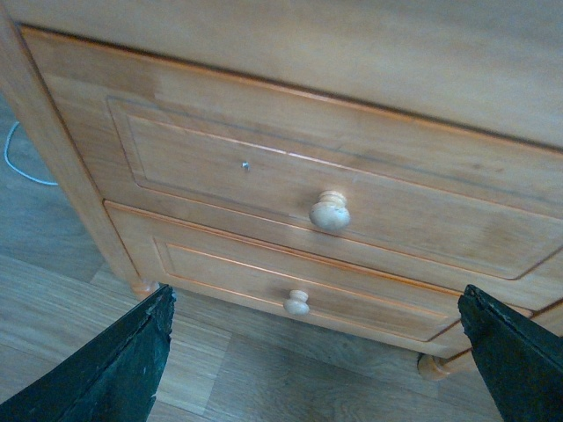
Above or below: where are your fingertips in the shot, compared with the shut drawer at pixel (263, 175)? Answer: below
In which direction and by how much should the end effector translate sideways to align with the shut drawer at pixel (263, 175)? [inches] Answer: left 0.8 inches
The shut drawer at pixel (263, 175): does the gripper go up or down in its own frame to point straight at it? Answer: down
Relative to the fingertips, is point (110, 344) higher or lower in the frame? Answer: lower
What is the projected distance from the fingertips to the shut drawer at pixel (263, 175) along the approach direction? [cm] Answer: approximately 13.0 centimeters
